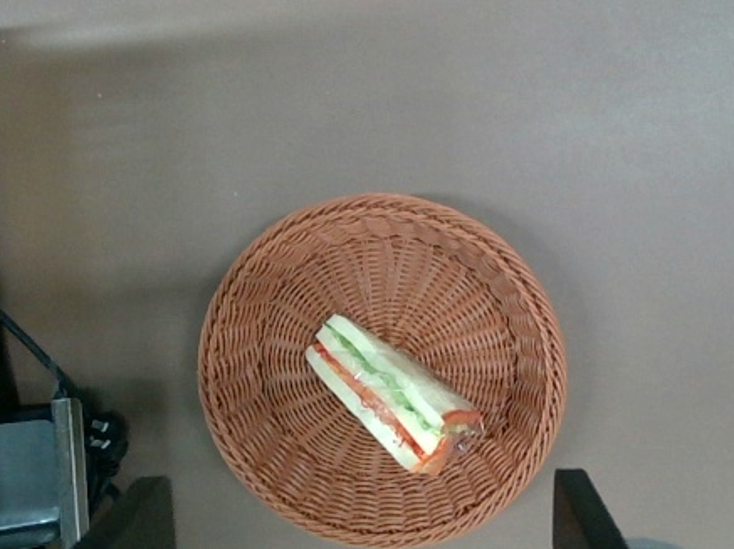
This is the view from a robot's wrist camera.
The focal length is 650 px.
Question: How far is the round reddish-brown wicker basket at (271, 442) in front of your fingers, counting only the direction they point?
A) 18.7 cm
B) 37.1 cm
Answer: B

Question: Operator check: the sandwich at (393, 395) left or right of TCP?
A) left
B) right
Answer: A

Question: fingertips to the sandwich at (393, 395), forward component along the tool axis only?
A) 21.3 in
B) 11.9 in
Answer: B

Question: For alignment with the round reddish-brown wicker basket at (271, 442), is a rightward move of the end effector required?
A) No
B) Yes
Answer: A

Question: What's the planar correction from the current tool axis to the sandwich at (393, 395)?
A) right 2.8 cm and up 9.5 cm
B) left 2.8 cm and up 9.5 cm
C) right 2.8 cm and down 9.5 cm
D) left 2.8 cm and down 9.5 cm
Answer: D

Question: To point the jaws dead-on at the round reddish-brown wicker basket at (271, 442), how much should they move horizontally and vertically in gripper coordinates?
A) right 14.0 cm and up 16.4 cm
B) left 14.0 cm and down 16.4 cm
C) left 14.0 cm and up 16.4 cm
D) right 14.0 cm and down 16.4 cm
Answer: B

